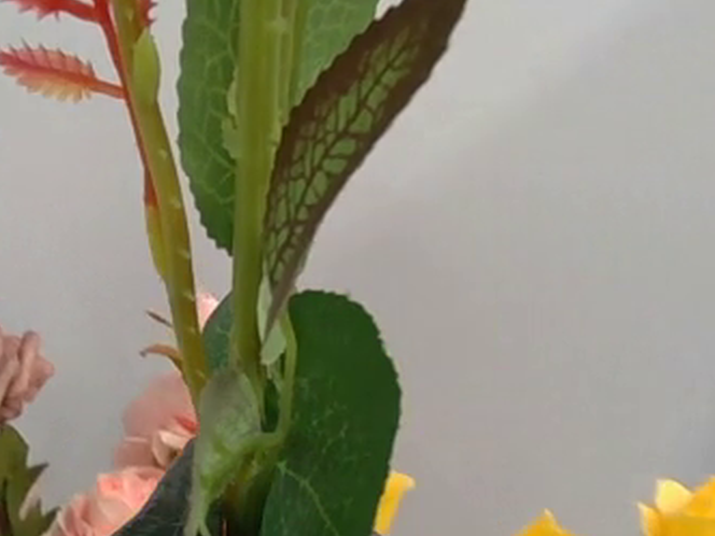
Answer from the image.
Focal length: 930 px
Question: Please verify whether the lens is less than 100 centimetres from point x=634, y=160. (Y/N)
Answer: Y

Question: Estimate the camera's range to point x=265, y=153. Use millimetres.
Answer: Approximately 92 millimetres

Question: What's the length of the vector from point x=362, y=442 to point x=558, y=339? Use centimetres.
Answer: Approximately 59.9 centimetres

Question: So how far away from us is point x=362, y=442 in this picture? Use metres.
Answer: Approximately 0.087 metres

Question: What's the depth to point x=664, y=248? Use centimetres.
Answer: Approximately 68.0 centimetres

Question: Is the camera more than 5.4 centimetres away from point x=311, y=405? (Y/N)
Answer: Y

